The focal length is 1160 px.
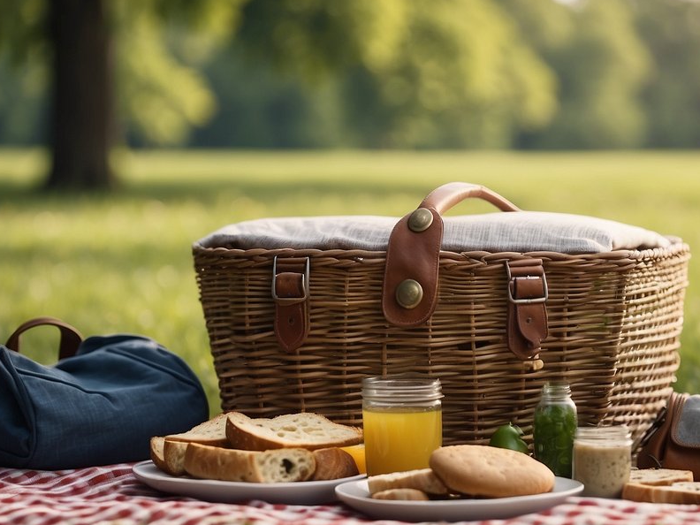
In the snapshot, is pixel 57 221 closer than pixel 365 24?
Yes

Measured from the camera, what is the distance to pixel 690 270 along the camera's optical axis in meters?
7.38

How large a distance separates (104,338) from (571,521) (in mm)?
1768

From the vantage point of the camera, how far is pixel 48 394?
3149mm

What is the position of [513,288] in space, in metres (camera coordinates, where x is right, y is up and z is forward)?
(0.42, -0.07, 2.99)

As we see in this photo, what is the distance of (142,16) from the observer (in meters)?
19.7

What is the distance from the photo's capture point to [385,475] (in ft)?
8.56

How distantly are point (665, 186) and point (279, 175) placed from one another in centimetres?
703

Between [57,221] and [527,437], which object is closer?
[527,437]

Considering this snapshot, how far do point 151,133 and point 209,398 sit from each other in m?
34.0

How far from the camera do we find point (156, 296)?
6254 millimetres

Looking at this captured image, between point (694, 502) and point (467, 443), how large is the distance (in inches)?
26.6

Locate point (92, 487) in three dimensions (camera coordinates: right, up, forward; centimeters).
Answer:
(-65, -57, 295)

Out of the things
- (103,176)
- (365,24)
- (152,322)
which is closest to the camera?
(152,322)

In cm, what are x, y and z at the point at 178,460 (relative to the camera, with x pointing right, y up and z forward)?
(-41, -48, 281)

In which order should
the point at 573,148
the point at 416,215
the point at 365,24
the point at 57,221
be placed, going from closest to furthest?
the point at 416,215, the point at 57,221, the point at 365,24, the point at 573,148

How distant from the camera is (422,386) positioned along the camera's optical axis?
110 inches

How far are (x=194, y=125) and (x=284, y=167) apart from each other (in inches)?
1073

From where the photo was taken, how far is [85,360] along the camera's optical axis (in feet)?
11.3

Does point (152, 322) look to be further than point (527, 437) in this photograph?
Yes

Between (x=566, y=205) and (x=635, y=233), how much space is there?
10.4 meters

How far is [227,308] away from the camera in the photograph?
3270 mm

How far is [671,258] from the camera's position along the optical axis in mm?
3287
